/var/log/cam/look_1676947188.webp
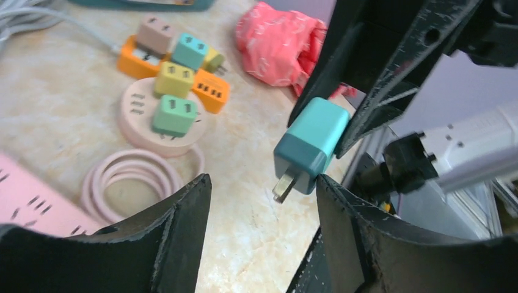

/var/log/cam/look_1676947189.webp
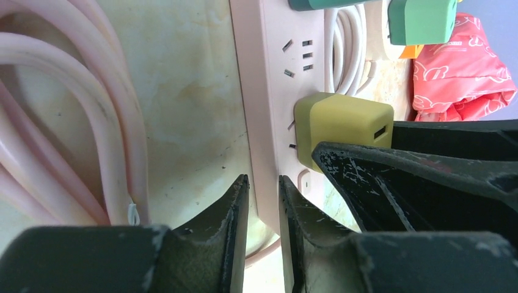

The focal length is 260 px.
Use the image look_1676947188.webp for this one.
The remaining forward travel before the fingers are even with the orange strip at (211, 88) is 24.5 centimetres.
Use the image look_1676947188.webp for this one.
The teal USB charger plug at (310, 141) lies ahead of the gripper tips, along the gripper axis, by 0.9 centimetres.
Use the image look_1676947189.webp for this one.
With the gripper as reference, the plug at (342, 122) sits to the right.
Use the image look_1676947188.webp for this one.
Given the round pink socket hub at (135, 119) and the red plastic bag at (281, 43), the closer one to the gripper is the round pink socket hub.
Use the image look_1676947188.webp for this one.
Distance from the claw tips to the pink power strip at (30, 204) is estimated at 20.6 centimetres.
